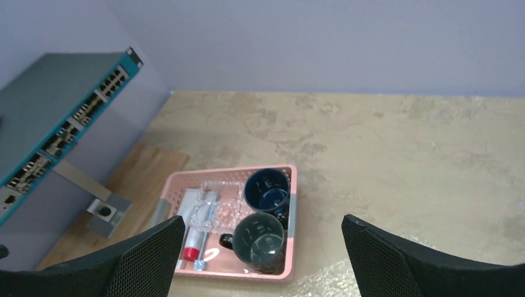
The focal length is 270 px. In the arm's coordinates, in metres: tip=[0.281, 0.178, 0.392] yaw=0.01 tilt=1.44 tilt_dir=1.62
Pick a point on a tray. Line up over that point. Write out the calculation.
Tray: at (225, 266)
Going straight down, the gripper lands: below the picture
Offset right in the picture ≈ -0.203 m
Offset up in the picture ≈ 0.103 m
Picture right, in the arm's axes = (cos(yaw), sin(yaw)) = (cos(0.01), sin(0.01)) = (1.000, 0.010)
Picture up, in the arm's axes = (-sin(yaw), cos(yaw)) = (-0.010, 1.000)
Move = offset right × picture right + offset up × picture up = -0.203 × (1.000, 0.010) + 0.103 × (-0.010, 1.000) = (-0.204, 0.101) m
Target = tip + move = (0.281, 0.178) + (-0.204, 0.101) = (0.077, 0.279) m
Distance to move = √((-0.204)² + 0.101²) = 0.228 m
Lined up to begin with (within 0.02 m)? 0.228 ≥ 0.02, so no
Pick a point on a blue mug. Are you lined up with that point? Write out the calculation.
Blue mug: at (267, 187)
Going straight down, the gripper lands: below the picture
Offset right in the picture ≈ -0.096 m
Offset up in the picture ≈ 0.233 m
Picture right, in the arm's axes = (cos(yaw), sin(yaw)) = (cos(0.01), sin(0.01)) = (1.000, 0.010)
Picture up, in the arm's axes = (-sin(yaw), cos(yaw)) = (-0.010, 1.000)
Move = offset right × picture right + offset up × picture up = -0.096 × (1.000, 0.010) + 0.233 × (-0.010, 1.000) = (-0.098, 0.232) m
Target = tip + move = (0.281, 0.178) + (-0.098, 0.232) = (0.183, 0.410) m
Distance to move = √((-0.098)² + 0.232²) = 0.252 m
Lined up (within 0.02 m)? 0.252 ≥ 0.02, so no
